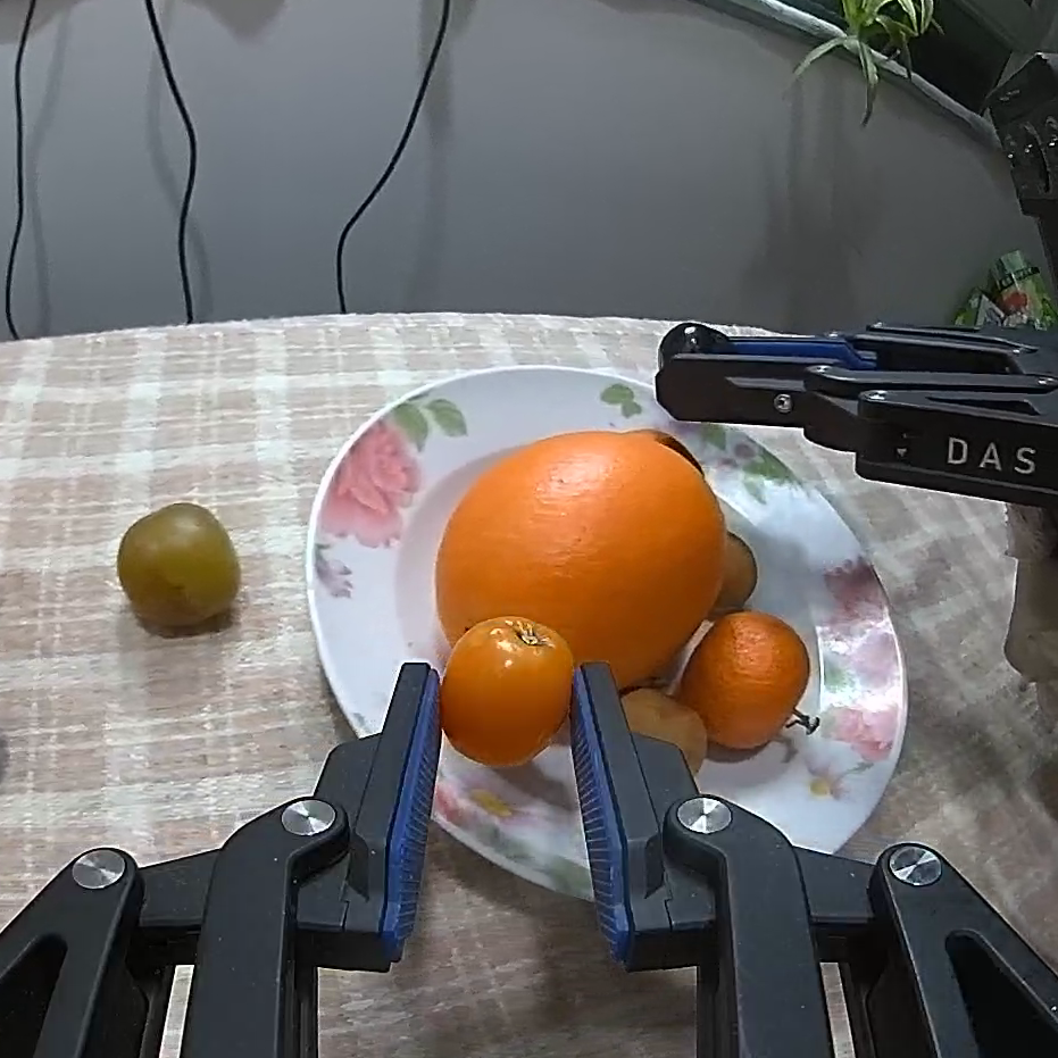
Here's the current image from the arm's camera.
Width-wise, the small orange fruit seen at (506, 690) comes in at 2 cm.
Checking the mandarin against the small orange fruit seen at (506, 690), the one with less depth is the small orange fruit.
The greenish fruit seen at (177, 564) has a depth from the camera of 16 cm.
